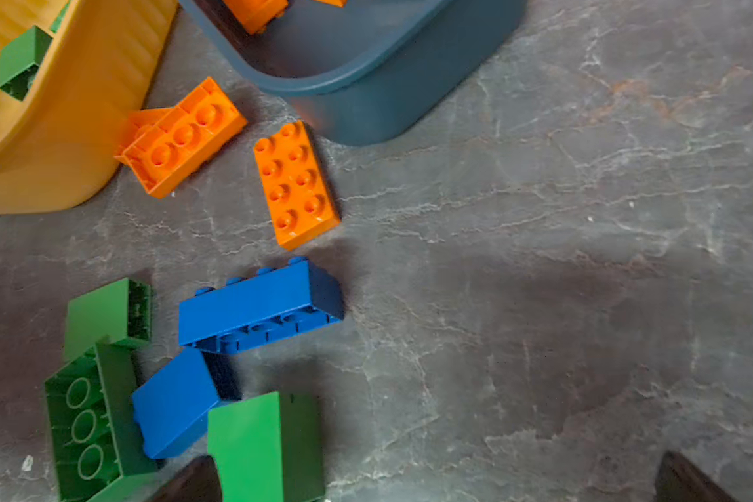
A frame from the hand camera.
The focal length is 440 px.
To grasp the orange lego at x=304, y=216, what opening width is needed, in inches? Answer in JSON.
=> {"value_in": 1.2}
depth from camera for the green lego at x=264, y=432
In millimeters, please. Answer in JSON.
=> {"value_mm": 167}
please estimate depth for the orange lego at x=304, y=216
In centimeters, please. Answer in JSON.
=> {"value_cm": 22.4}
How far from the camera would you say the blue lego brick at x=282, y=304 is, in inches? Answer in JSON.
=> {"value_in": 7.3}
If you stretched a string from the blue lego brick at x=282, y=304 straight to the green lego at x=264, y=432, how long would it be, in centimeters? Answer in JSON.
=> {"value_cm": 4.6}
